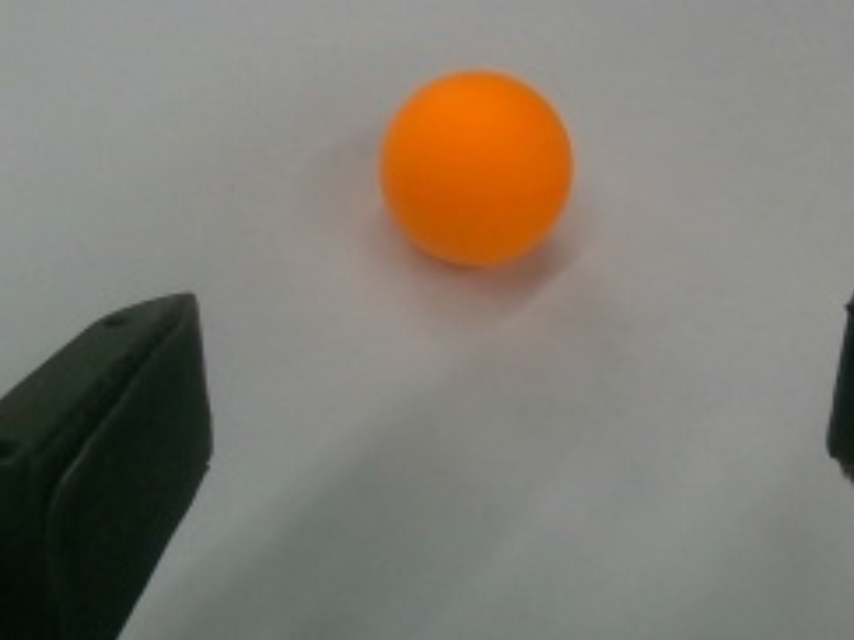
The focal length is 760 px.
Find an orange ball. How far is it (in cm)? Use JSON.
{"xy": [477, 152], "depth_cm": 14.3}
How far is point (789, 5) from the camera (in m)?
0.247
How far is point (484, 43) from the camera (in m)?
0.213
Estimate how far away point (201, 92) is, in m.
0.187
